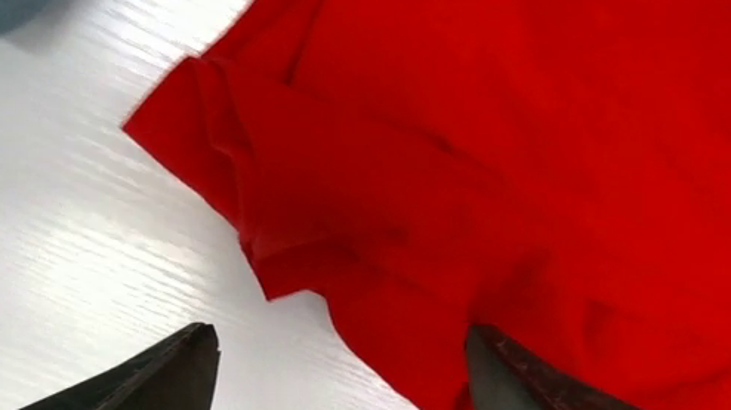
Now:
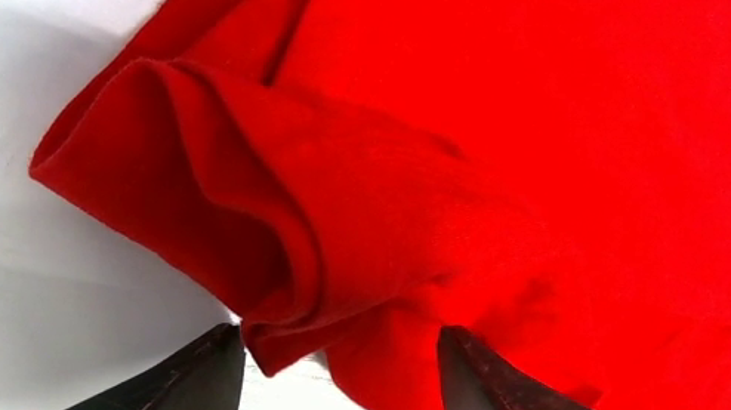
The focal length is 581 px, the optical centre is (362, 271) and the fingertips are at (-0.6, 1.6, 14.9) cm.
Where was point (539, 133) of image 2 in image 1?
[535, 140]
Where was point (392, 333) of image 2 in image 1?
[383, 300]
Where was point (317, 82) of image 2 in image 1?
[325, 79]
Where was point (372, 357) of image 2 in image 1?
[365, 318]
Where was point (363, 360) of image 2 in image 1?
[357, 319]
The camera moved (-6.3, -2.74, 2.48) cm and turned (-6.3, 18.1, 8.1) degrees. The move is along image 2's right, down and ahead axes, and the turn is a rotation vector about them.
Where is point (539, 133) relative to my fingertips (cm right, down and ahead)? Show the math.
Same point in image 1: (535, 140)
Lens distortion: small
Corrected for the turn = (535, 140) rotated by (6.3, -18.1, -8.1) degrees = (325, 67)
Disparity in x = 325 − 539 = -214 px
Pixels from centre = 325 − 362 = -37 px
Depth = (focal length × move right − pixels from centre × move ahead) / disparity = (581 × (-6.3) − (-37) × 2.48) / (-214) = (-3660.3 − (-91.76)) / (-214) = -3568.54 / (-214) = 16.7 cm
Right of the camera = (x − centre x) × depth / focal length = (539 − 362) × 16.7 / 581 = 5.1 cm
Down from the camera = (y − centre y) × depth / focal length = (133 − 271) × 16.7 / 581 = -4.0 cm
From the fingertips = (right, down, depth) − fingertips = (5.1, -4.0, 16.7) − (-0.6, 1.6, 14.9) = (5.7, -5.6, 1.8) cm
Between the fingers? no
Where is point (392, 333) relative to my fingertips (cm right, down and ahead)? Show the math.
Same point in image 1: (383, 300)
Lens distortion: small
Corrected for the turn = (383, 300) rotated by (6.3, -18.1, -8.1) degrees = (195, 246)
Disparity in x = 195 − 392 = -197 px
Pixels from centre = 195 − 362 = -167 px
Depth = (focal length × move right − pixels from centre × move ahead) / disparity = (581 × (-6.3) − (-167) × 2.48) / (-197) = (-3660.3 − (-414.16)) / (-197) = -3246.14 / (-197) = 16.5 cm
Right of the camera = (x − centre x) × depth / focal length = (392 − 362) × 16.5 / 581 = 0.9 cm
Down from the camera = (y − centre y) × depth / focal length = (333 − 271) × 16.5 / 581 = 1.8 cm
From the fingertips = (right, down, depth) − fingertips = (0.9, 1.8, 16.5) − (-0.6, 1.6, 14.9) = (1.5, 0.2, 1.6) cm
Between the fingers? maybe
